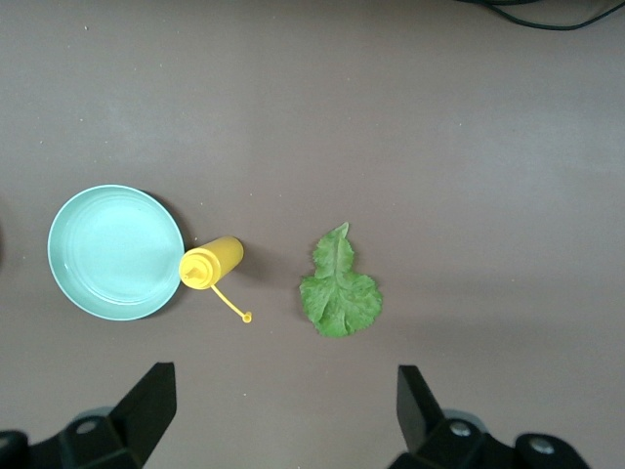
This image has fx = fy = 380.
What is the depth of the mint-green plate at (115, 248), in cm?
56.1
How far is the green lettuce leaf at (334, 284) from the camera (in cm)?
57.8
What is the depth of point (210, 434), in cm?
60.3
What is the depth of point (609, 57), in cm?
52.2
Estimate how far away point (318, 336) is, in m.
0.579
